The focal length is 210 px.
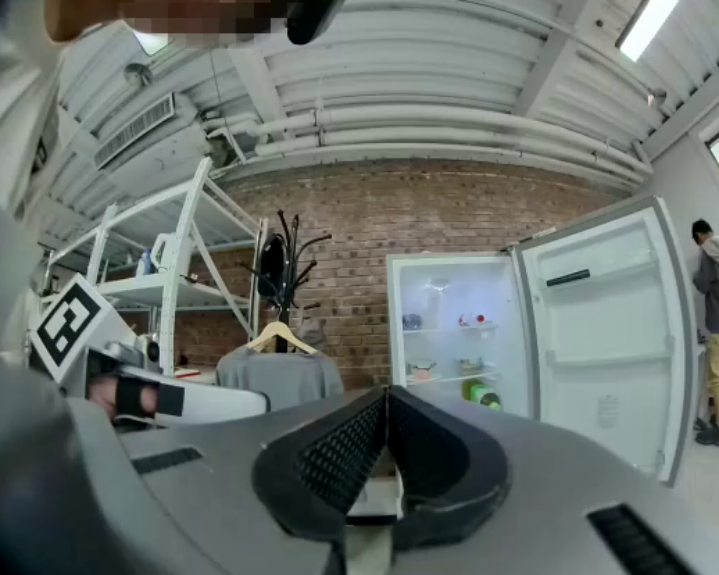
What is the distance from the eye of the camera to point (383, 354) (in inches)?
46.36

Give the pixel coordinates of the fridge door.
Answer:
(601,342)

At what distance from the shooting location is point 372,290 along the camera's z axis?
1.268 metres

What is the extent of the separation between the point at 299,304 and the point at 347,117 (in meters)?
1.228

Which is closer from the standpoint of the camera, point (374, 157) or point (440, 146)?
point (440, 146)

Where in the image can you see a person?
(718, 336)

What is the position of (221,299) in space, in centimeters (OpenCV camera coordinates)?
(-77.7, 6.3, 109.6)

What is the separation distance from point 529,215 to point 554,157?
0.699 meters

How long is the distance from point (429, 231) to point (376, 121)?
0.856 meters

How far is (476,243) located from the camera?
124.9 centimetres

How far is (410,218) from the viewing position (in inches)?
52.85

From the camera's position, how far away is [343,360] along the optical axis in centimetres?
120.6

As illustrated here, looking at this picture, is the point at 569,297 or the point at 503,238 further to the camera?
the point at 503,238

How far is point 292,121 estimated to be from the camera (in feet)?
3.781

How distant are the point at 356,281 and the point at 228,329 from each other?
94.2 cm

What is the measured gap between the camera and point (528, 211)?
4.114ft

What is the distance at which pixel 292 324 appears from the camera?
2.748 feet

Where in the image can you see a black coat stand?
[285, 274]

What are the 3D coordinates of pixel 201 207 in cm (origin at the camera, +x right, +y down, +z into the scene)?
(-81.7, -40.5, 93.7)

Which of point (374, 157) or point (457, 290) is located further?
point (374, 157)
